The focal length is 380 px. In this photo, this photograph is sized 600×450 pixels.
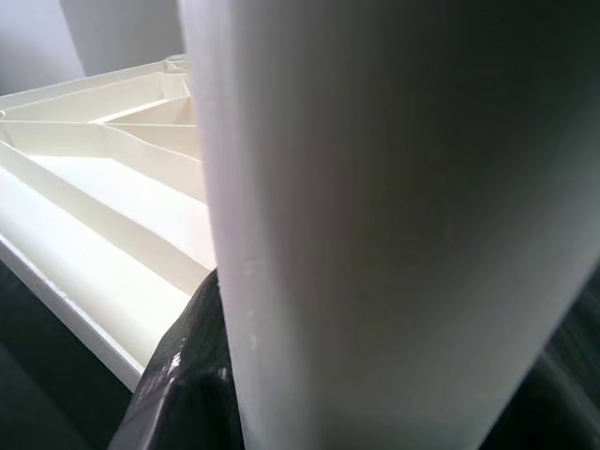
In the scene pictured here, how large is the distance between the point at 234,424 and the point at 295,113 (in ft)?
0.16

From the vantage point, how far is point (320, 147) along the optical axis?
0.162 feet

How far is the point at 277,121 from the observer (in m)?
0.05

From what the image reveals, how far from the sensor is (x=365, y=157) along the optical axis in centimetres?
4.9

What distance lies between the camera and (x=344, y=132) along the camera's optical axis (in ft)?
0.16

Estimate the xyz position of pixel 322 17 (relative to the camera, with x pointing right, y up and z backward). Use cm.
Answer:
(0.3, 2.4, -4.3)

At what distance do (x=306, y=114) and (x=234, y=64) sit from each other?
0.039 ft

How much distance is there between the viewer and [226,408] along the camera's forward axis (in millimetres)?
58

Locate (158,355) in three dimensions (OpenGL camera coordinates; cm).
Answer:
(-2.3, -2.2, -6.2)

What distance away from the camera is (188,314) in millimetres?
67

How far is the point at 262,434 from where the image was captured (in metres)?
0.06

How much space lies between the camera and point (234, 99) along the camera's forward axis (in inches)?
2.04

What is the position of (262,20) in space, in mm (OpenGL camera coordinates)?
(-5, 24, -45)

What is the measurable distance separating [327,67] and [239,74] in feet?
0.04

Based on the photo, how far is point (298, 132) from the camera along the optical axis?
0.05 metres
